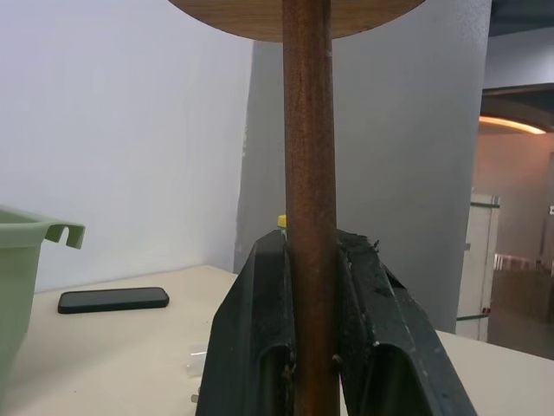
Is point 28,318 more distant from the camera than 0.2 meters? yep
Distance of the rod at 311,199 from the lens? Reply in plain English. The depth is 0.076 meters.
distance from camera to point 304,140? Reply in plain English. 0.077 meters.
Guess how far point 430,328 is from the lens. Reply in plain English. Maybe 0.061 meters.
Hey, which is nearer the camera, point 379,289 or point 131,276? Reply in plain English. The closer one is point 379,289.
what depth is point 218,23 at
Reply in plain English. Close to 0.117 meters.
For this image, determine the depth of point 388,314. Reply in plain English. Point 388,314 sits about 0.060 meters away.
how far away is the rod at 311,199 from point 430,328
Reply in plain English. roughly 0.034 meters
